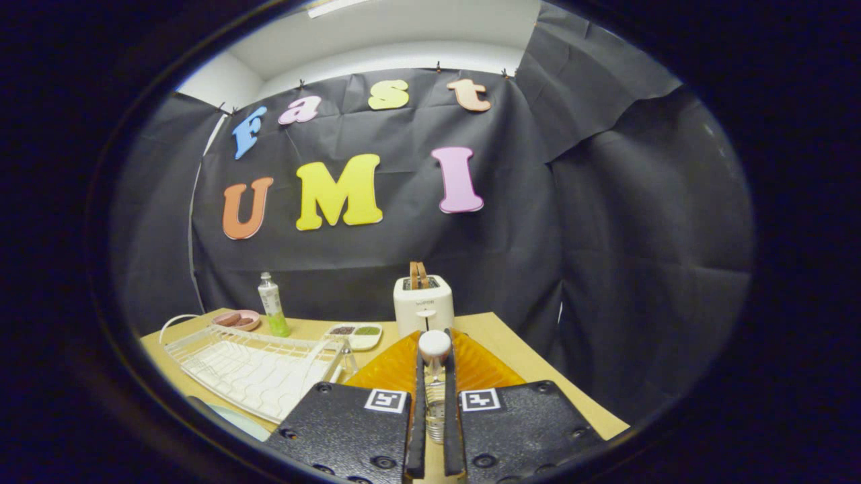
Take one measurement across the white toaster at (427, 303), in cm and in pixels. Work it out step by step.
Physical size ≈ 11.1 cm
Edge pixels: (395, 308), (452, 300)
Size in pixels = √((452 - 395)² + (308 - 300)²) = 58 px
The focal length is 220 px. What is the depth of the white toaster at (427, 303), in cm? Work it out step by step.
Depth = focal length · physical size / size in pixels = 220 · 11.1 / 58 = 42.1 cm
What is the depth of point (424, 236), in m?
0.75
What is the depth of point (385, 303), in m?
0.73
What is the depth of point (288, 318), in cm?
60.5
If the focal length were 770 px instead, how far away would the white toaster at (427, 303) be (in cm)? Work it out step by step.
Depth = focal length · physical size / size in pixels = 770 · 11.1 / 58 = 147.4 cm
